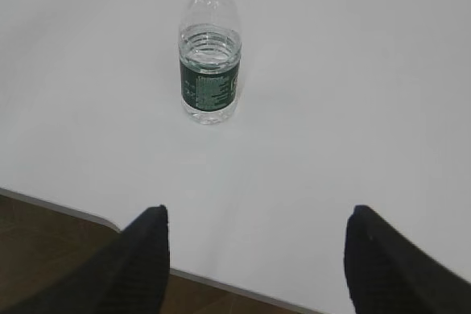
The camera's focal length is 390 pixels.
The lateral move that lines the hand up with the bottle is 0.036 meters to the left.
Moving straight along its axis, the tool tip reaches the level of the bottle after 0.260 meters.
